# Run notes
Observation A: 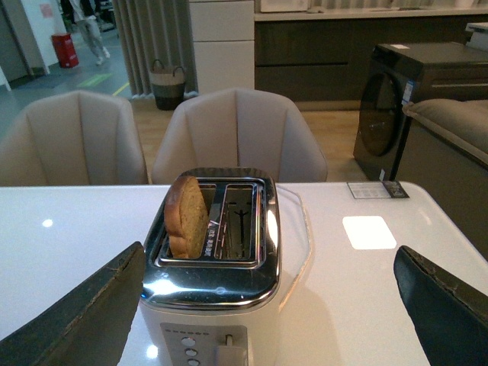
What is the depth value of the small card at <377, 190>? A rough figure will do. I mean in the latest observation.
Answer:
74 centimetres
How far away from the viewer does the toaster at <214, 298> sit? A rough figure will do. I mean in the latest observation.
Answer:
27 centimetres
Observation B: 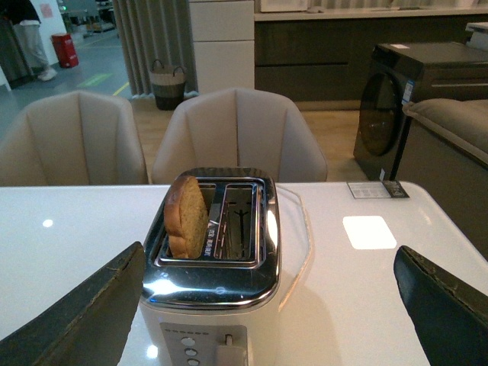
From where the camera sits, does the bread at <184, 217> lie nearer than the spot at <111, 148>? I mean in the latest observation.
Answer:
yes
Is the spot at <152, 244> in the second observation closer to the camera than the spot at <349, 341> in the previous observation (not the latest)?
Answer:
yes
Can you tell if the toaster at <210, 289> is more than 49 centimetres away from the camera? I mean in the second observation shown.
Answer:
no
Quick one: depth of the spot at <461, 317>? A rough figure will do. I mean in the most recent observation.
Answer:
7 centimetres
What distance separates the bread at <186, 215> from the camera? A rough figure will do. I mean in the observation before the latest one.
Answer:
35 centimetres
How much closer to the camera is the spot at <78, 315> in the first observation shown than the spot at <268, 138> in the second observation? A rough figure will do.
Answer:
85 centimetres
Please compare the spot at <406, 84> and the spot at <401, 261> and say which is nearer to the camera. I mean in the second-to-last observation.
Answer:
the spot at <401, 261>
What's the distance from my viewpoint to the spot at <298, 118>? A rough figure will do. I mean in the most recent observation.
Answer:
89 centimetres
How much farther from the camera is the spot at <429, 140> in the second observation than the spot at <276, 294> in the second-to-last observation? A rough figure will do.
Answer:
117 centimetres
